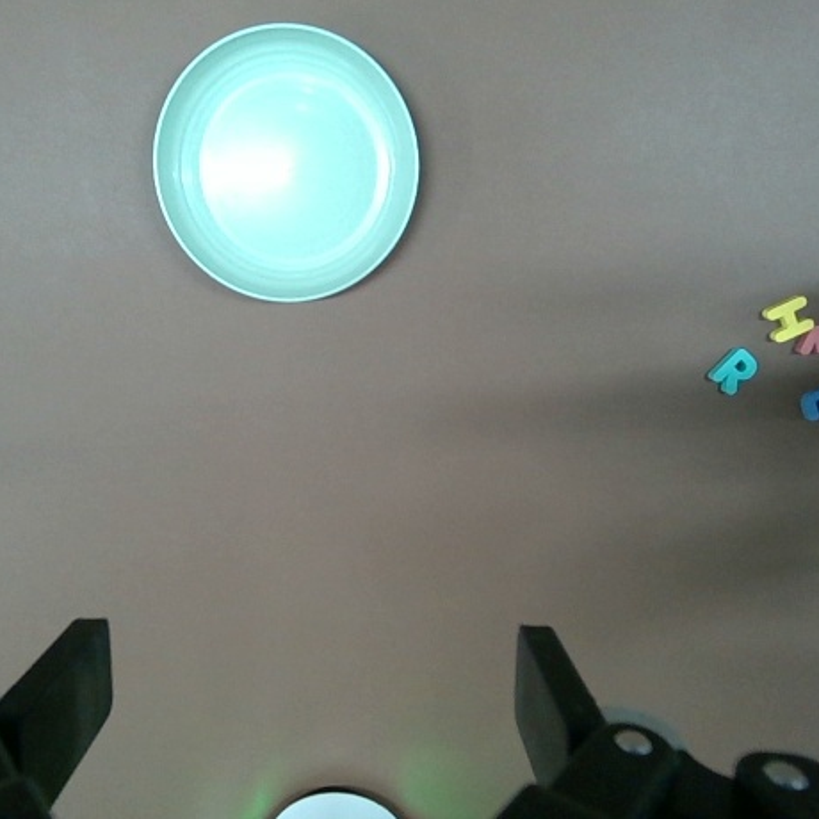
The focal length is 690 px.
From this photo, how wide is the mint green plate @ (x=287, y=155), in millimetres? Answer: 197
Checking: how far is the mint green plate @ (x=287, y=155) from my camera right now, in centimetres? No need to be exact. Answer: 53
